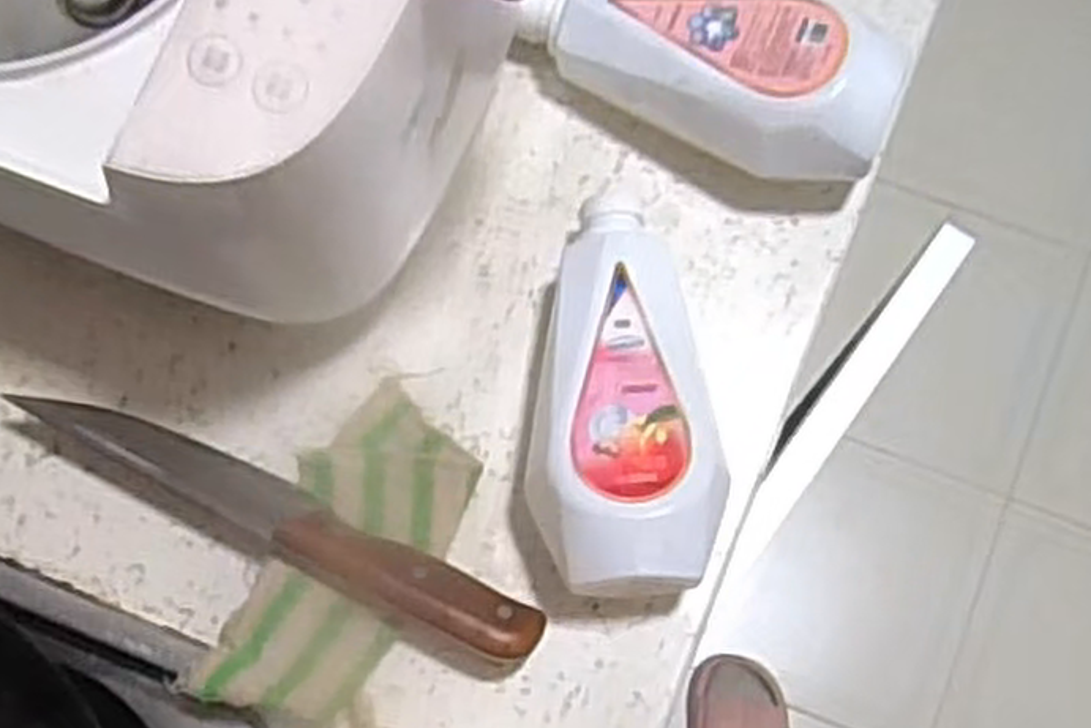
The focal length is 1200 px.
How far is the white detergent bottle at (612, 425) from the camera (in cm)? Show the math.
Edges: (614, 204), (614, 601)
Actual size ≈ 17.6 cm
Apparent size = 601 − 204 = 397 px
Distance = focal length × actual size ÷ apparent size = 1200 × 17.6 ÷ 397 = 53.2 cm
